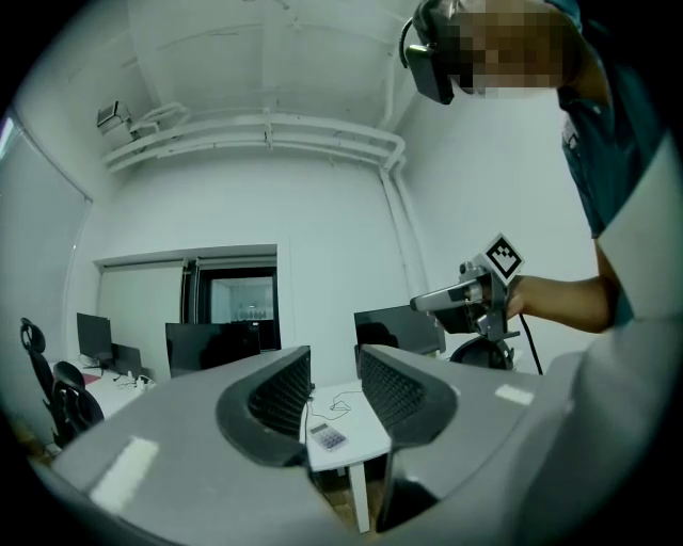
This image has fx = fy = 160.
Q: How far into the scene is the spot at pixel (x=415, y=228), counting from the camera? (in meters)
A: Somewhere near 1.500 meters.
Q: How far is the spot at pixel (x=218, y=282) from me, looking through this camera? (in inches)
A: 47.2 inches or so.
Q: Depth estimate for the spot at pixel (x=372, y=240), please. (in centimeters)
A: About 142.3 centimeters.
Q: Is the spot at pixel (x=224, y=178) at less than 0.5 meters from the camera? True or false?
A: False.
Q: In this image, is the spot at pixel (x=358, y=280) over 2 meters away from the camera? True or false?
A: False.
